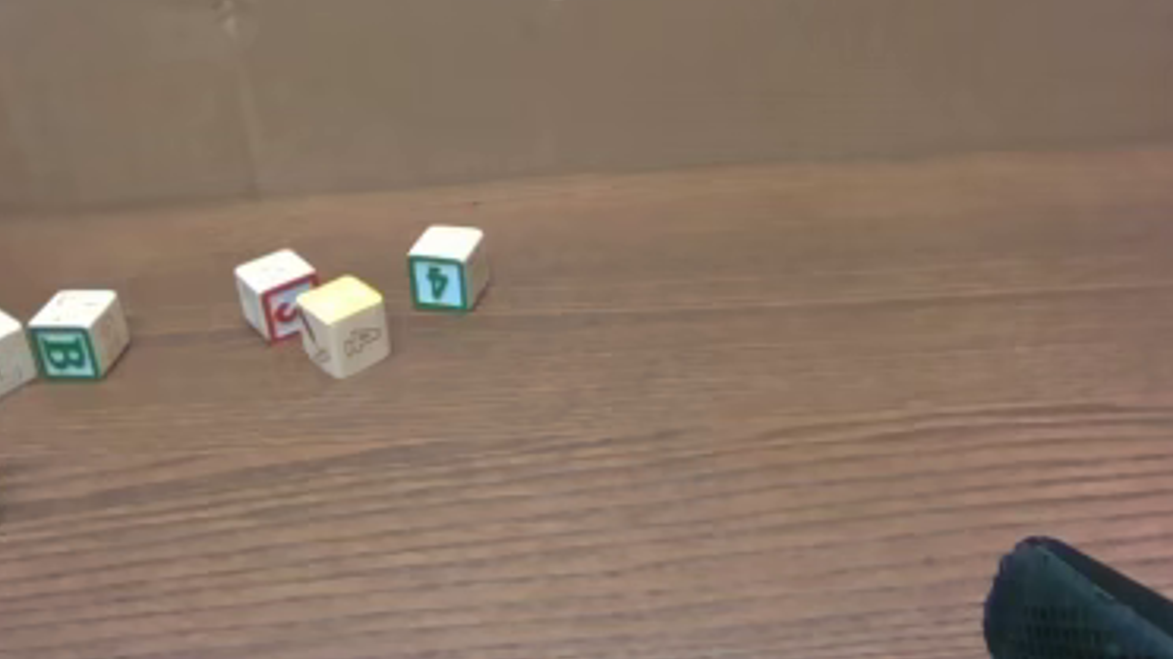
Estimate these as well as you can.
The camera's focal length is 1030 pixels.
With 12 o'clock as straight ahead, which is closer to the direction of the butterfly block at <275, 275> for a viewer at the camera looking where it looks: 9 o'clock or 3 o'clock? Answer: 9 o'clock
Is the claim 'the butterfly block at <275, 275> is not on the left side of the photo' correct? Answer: No
